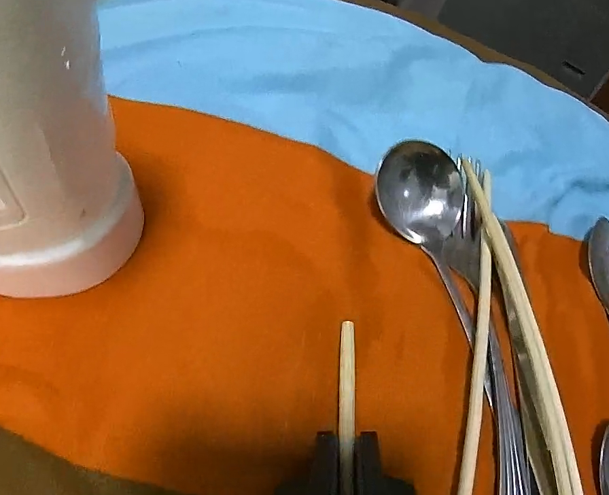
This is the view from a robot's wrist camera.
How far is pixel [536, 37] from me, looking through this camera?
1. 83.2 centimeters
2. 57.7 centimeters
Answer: 1. 83.2 centimeters
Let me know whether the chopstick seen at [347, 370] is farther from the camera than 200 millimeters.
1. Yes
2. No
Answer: 2. No
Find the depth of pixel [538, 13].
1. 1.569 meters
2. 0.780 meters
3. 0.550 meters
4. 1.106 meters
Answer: 2. 0.780 meters
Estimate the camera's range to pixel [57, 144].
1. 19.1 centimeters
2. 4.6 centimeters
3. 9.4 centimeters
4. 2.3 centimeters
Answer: 3. 9.4 centimeters
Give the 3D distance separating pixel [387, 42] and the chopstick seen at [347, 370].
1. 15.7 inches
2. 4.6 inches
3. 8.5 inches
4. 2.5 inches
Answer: 3. 8.5 inches
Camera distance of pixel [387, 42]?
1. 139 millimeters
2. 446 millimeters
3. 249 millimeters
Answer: 3. 249 millimeters
